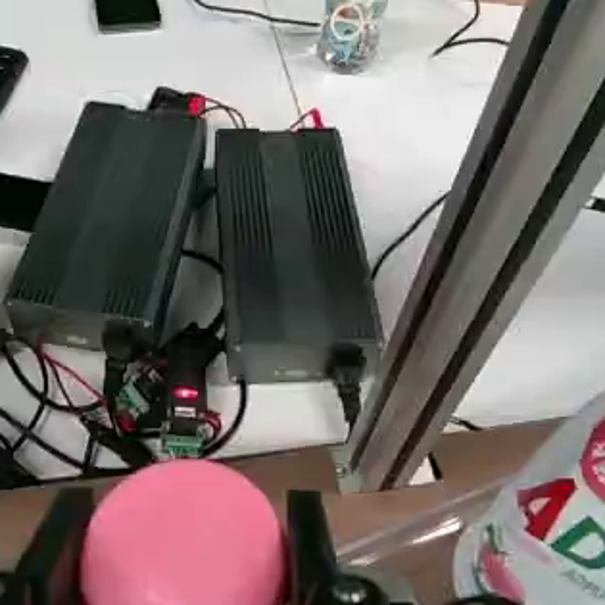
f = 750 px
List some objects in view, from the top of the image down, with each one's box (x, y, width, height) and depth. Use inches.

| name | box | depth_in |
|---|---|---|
| black metal power supply | [6, 102, 200, 248] | 23.9 |
| black metal power supply | [215, 129, 167, 255] | 23.3 |

